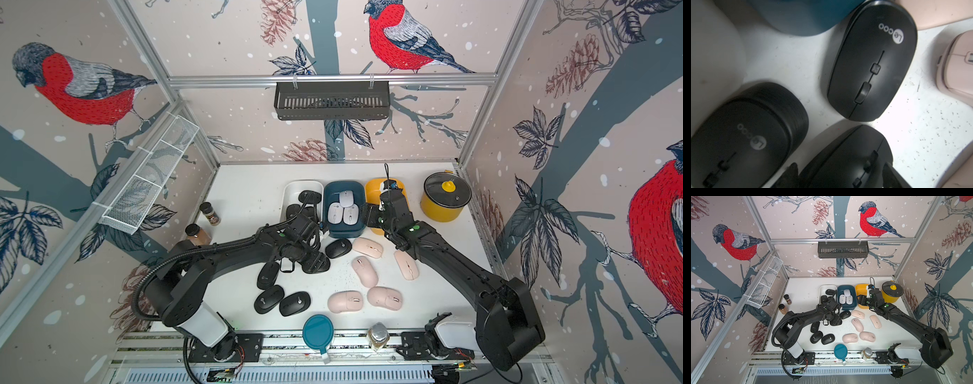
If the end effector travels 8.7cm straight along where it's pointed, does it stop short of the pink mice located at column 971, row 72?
No.

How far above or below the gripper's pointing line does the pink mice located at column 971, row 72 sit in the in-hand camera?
Up by 6.4cm.

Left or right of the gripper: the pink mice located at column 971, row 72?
Right.

